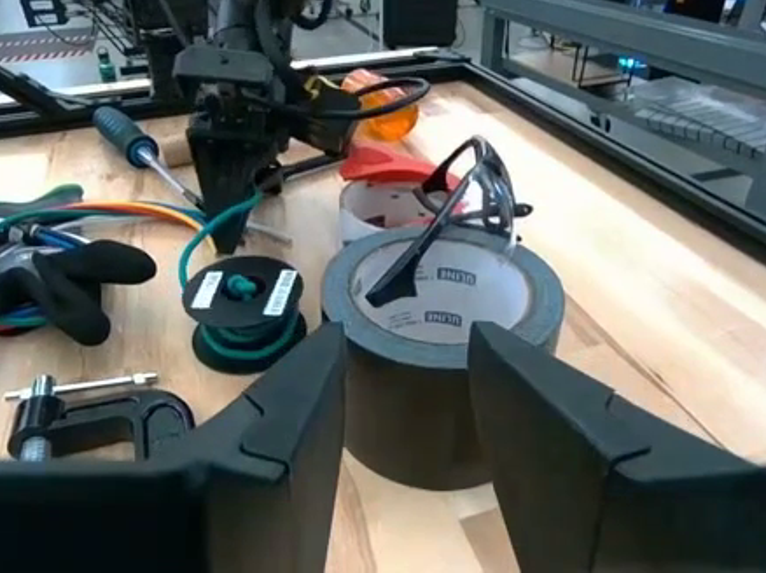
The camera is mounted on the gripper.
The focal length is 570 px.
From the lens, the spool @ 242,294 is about 32.5 centimetres away.
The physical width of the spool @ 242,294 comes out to 6.0 centimetres.
